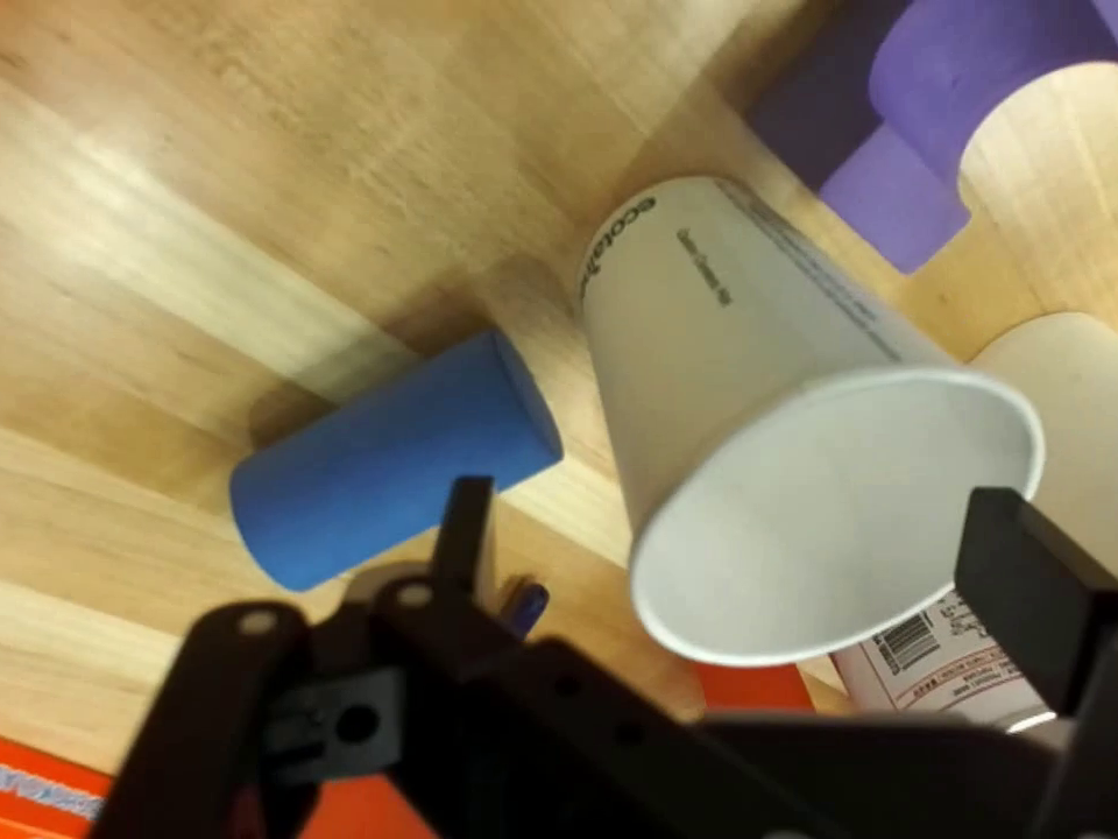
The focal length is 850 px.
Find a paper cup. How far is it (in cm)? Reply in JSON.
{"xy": [809, 435], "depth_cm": 18.6}
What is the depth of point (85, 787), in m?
0.30
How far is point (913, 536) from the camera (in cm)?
17.4
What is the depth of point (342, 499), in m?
0.19
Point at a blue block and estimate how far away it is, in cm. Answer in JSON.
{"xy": [344, 487], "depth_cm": 19.3}
